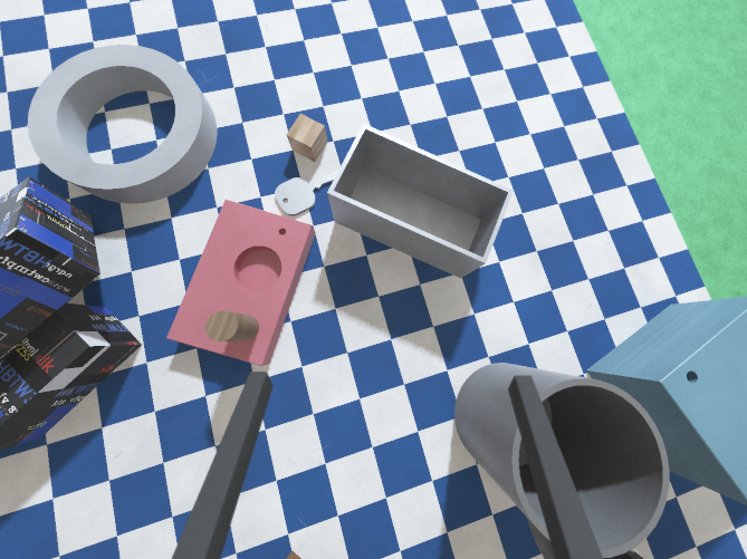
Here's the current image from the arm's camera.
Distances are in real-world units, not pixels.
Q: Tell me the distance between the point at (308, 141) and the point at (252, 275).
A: 10.4 cm
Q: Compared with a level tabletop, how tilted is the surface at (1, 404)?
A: 0 degrees
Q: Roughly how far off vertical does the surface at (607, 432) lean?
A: 0 degrees
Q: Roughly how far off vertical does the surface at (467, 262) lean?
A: 0 degrees
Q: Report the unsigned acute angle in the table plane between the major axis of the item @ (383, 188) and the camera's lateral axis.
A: 24 degrees
